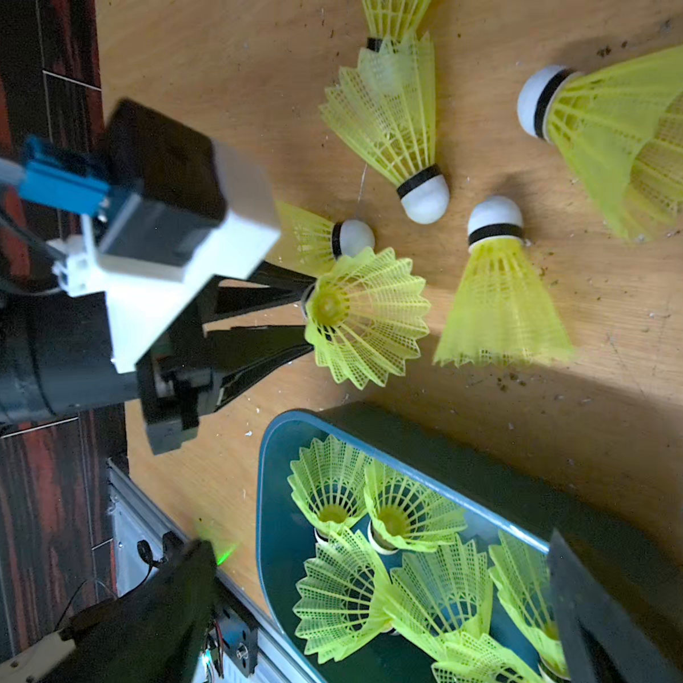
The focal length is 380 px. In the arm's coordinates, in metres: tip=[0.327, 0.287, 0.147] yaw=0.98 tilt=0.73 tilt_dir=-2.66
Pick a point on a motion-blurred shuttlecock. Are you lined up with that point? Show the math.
Motion-blurred shuttlecock: at (367, 306)
Going straight down, the gripper lands at: (531, 414)
Offset right in the image: about -0.074 m
Offset up in the image: about 0.053 m
Image right, in the arm's axes = (cos(yaw), sin(yaw)) = (cos(0.98), sin(0.98)) = (0.557, 0.830)
Image up, in the arm's axes = (-sin(yaw), cos(yaw)) = (-0.830, 0.557)
Move = offset right * image right + offset up * image up = -0.074 * (0.557, 0.830) + 0.053 * (-0.830, 0.557) = (-0.085, -0.032) m
Target = tip + move = (0.327, 0.287) + (-0.085, -0.032) = (0.242, 0.255) m
Length of the move = sqrt((-0.085)^2 + (-0.032)^2) = 0.091 m
Lined up (within 0.02 m)? 0.091 >= 0.02, so no
